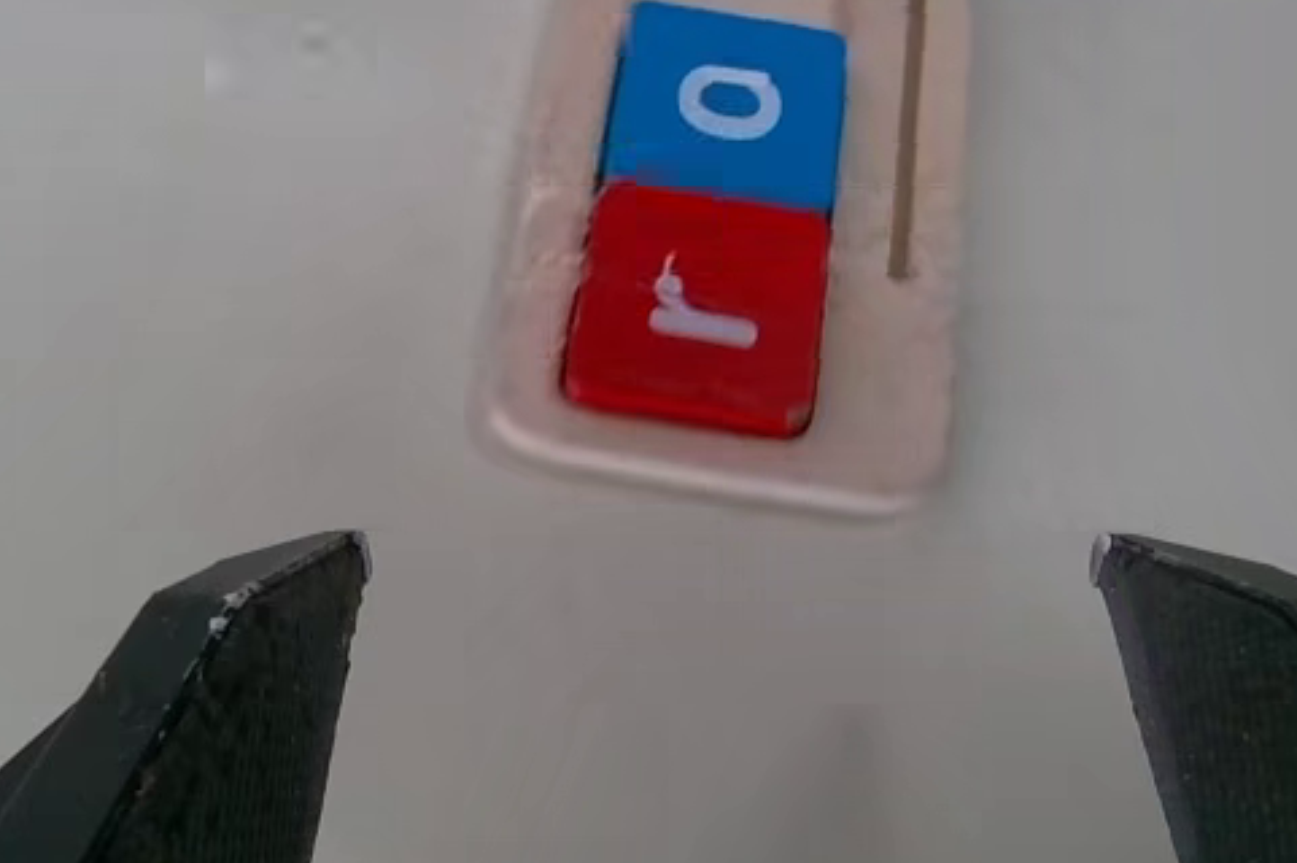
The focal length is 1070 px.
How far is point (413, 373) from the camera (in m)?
0.135
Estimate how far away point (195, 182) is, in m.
0.143
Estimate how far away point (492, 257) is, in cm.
14.3
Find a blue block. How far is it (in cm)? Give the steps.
Location: (729, 103)
Edges: (619, 88), (843, 123)
Size in pixels = √((843 - 619)² + (123 - 88)²) = 227 px
Actual size ≈ 3.1 cm
Depth = focal length × actual size / size in pixels = 1070 × 3.1 / 227 = 14.6 cm
